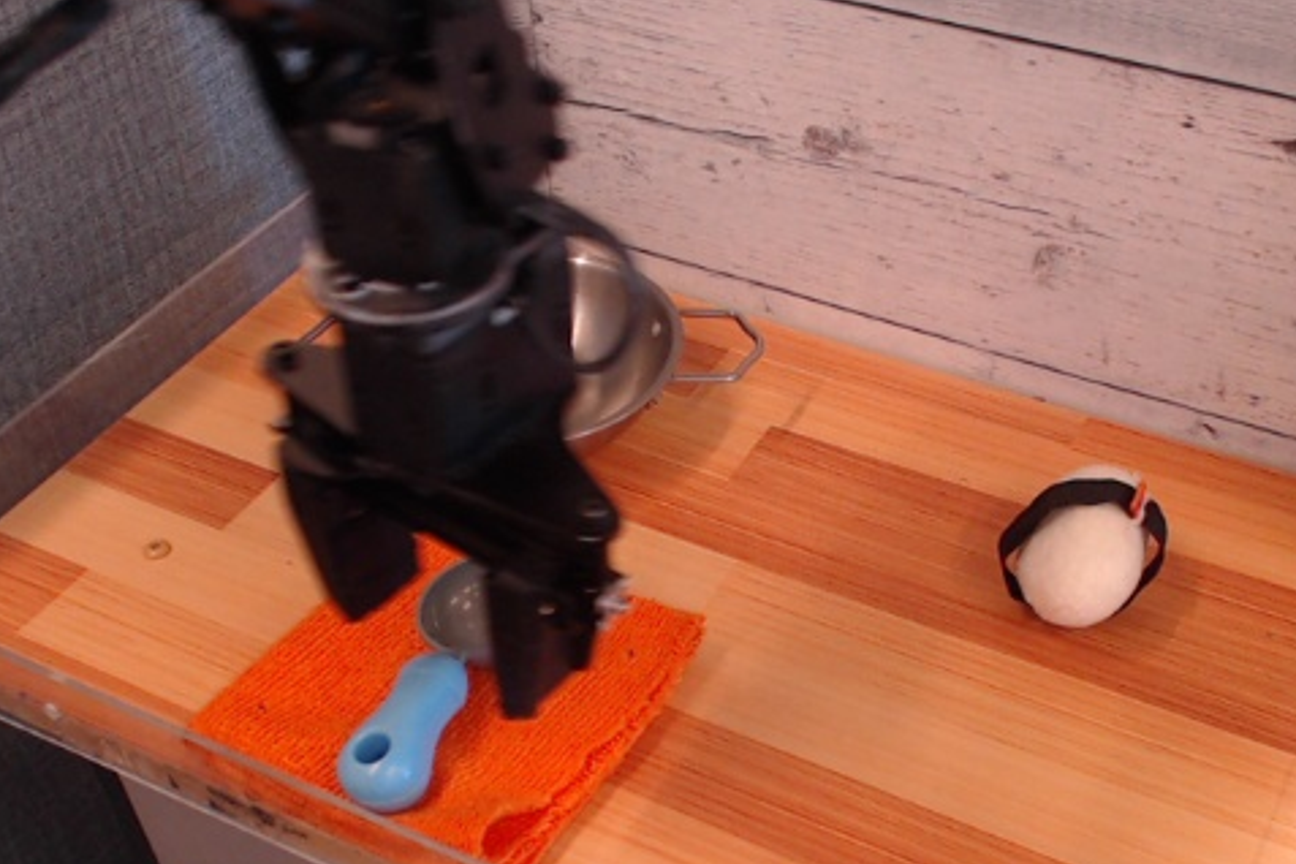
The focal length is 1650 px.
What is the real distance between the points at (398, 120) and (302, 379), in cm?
9.1
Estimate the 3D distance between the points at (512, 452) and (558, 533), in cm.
2.1
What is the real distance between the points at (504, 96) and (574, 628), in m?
0.130
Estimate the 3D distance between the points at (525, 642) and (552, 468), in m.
0.039
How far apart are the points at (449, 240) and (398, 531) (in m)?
0.111
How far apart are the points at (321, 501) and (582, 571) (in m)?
0.071
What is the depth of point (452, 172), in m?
0.312
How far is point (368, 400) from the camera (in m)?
0.350
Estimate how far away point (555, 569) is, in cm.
35.4
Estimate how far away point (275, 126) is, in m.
0.313
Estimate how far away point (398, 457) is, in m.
0.356
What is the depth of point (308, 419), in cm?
38.2
